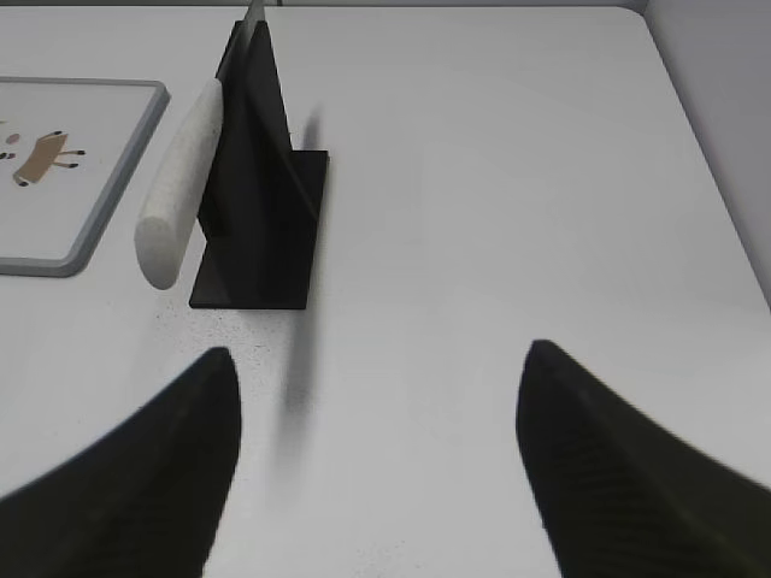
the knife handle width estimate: 23 mm
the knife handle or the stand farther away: the stand
